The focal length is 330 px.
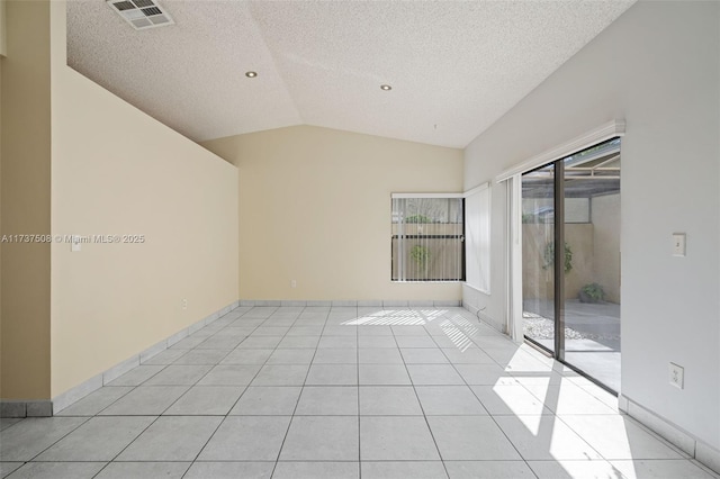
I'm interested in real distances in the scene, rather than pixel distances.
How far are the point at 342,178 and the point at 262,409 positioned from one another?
4197 millimetres

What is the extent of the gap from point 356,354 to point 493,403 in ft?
4.76

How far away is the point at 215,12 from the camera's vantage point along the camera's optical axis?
9.46 ft

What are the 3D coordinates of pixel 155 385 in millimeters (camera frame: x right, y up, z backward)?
(-1702, -1214, -2732)

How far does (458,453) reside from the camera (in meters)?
1.86

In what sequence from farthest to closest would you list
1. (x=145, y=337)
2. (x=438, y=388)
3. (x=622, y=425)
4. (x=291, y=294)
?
(x=291, y=294) → (x=145, y=337) → (x=438, y=388) → (x=622, y=425)

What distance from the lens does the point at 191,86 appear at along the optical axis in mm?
3977

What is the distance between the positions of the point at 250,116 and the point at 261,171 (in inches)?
38.8

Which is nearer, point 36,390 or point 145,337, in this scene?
point 36,390

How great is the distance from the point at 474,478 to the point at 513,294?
270 cm

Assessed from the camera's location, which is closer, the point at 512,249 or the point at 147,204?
the point at 147,204

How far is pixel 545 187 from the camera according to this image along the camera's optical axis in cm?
355

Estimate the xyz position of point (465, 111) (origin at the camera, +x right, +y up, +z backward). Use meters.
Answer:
(1.37, 1.67, -4.28)

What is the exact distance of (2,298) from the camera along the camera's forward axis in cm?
223

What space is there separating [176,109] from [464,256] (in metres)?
5.02

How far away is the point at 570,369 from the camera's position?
308cm

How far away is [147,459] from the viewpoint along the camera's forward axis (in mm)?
1810

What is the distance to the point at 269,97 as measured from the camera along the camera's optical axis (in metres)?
4.62

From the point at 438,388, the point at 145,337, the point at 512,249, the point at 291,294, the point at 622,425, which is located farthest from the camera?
the point at 291,294

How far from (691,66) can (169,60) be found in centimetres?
425

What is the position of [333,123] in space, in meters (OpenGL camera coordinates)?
(-0.45, 1.97, -5.55)

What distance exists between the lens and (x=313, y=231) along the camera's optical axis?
19.1 feet

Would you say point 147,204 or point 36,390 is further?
point 147,204
